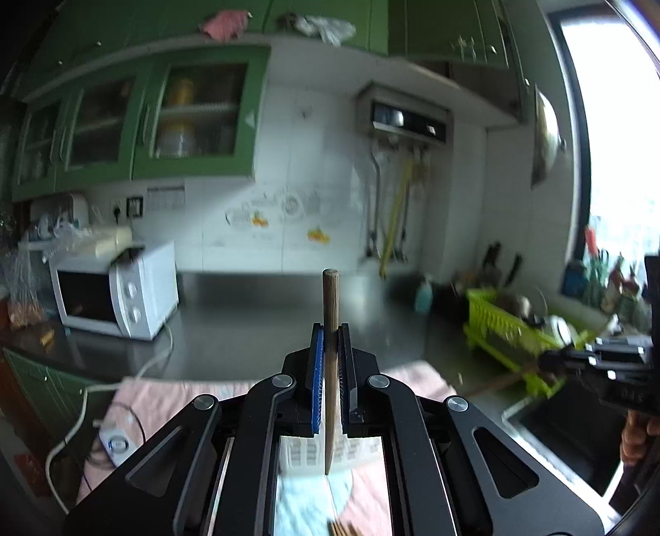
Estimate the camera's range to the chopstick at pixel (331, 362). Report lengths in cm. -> 11.7
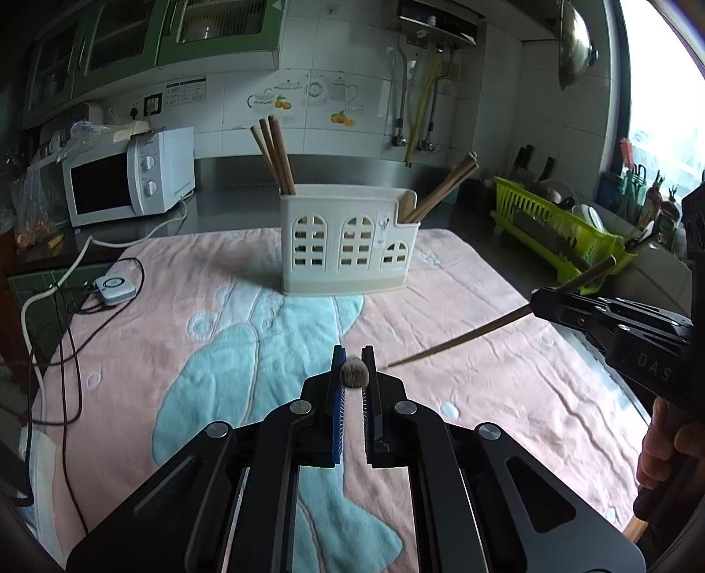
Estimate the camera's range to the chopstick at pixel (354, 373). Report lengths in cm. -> 10.4
